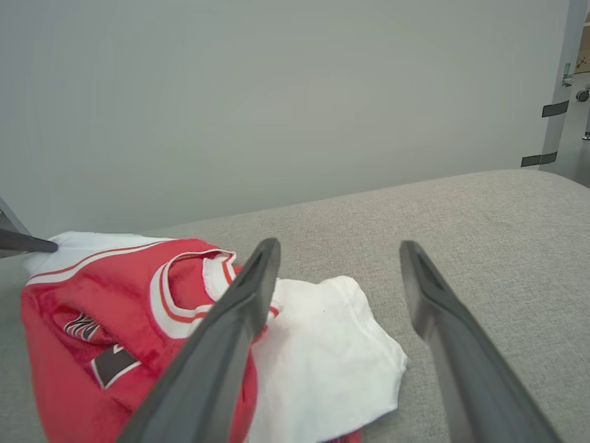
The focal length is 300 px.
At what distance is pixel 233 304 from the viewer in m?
0.08

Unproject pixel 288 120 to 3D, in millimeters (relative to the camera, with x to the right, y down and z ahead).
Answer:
(-11, -186, 562)

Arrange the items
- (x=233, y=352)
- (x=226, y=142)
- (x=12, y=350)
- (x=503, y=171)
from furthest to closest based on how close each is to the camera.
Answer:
(x=226, y=142) > (x=503, y=171) > (x=12, y=350) > (x=233, y=352)

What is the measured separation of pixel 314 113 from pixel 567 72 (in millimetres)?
438

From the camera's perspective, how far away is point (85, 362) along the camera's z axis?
0.746 feet

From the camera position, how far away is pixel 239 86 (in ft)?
1.78

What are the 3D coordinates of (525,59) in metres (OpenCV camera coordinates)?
(0.378, -0.267, 0.445)

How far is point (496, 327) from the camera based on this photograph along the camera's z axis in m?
0.19

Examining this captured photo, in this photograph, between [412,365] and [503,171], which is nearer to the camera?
[412,365]

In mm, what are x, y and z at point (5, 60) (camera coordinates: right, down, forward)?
(-524, -292, 571)

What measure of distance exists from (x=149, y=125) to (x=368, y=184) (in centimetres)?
44.2

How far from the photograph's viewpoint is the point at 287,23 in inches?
18.77

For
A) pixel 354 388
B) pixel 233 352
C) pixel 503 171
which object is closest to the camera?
pixel 233 352

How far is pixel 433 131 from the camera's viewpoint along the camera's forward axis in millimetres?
531

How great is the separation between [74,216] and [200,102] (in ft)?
1.47

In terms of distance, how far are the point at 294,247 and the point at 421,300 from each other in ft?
0.81

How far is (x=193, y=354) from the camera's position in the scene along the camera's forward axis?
6.8cm

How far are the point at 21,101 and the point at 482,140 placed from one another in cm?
88.7

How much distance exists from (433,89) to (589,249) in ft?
1.20

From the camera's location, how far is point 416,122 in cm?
52.8

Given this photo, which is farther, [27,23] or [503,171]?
[27,23]

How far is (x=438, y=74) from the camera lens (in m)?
0.48

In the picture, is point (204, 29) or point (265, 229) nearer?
point (265, 229)
